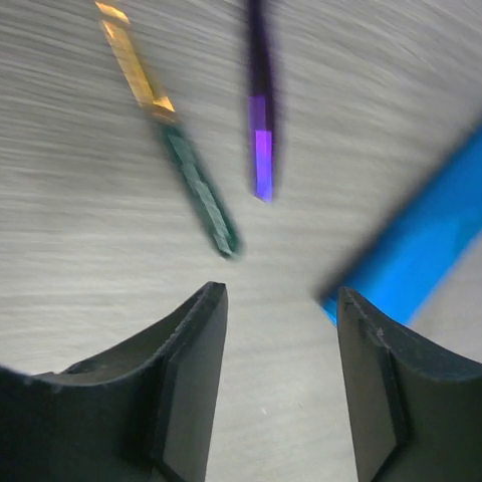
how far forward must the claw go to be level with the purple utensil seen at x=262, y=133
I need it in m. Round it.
0.09 m
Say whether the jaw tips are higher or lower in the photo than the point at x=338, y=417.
higher
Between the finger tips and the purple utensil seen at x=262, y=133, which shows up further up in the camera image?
the purple utensil seen at x=262, y=133
